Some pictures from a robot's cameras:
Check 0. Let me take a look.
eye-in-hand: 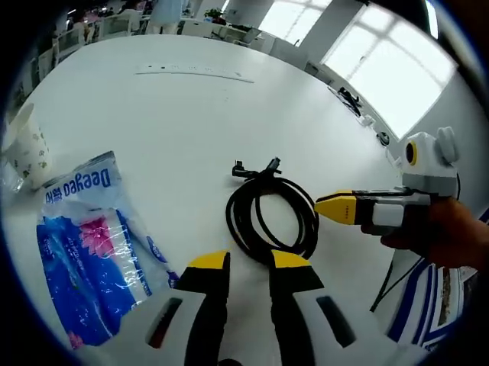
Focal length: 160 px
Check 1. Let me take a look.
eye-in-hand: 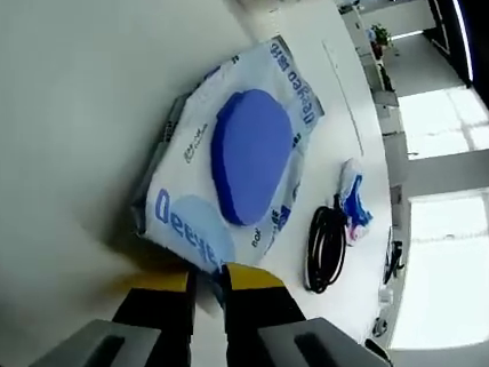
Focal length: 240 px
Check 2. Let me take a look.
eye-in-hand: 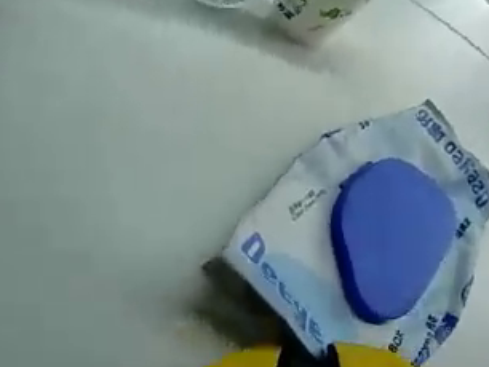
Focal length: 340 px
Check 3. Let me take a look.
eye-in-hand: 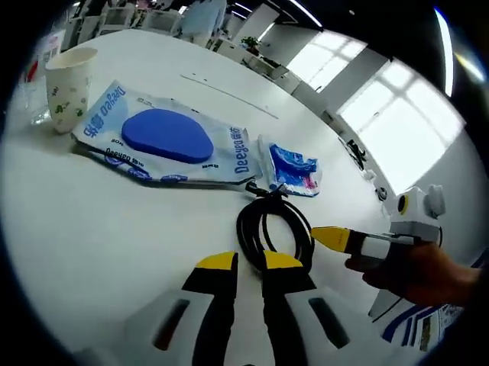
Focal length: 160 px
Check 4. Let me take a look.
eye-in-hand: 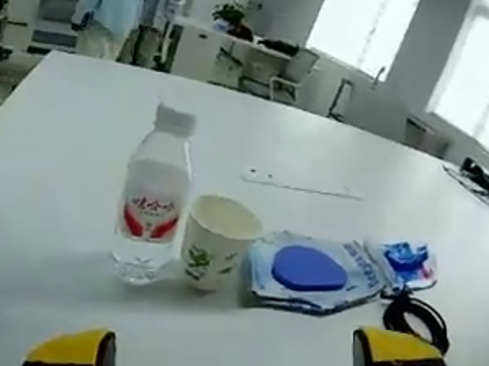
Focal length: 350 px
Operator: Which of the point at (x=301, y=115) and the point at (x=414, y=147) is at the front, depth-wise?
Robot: The point at (x=301, y=115)
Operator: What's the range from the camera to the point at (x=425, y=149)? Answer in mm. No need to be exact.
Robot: 2412 mm
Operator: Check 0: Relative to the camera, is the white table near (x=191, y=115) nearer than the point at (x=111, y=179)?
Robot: Nope
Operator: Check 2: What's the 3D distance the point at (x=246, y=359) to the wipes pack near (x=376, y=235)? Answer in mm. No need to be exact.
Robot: 89 mm
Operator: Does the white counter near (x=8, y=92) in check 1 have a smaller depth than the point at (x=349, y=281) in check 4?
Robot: Yep
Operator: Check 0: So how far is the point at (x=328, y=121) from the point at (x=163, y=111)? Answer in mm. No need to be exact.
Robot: 471 mm
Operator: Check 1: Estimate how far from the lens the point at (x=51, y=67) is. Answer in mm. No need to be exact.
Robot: 73 mm
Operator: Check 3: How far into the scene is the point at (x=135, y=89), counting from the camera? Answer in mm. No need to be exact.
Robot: 178 mm
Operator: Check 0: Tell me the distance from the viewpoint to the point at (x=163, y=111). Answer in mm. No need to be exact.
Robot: 187 mm
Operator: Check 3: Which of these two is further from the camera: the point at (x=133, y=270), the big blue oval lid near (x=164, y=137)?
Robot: The big blue oval lid near (x=164, y=137)
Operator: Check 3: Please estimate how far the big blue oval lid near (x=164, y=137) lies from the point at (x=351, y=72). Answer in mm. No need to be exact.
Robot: 3434 mm
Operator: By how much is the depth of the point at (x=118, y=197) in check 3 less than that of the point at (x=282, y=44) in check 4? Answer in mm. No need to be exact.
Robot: 3501 mm
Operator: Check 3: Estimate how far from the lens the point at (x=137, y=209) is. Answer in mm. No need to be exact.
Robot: 109 mm
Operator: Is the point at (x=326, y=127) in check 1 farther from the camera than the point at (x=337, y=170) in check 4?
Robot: Nope
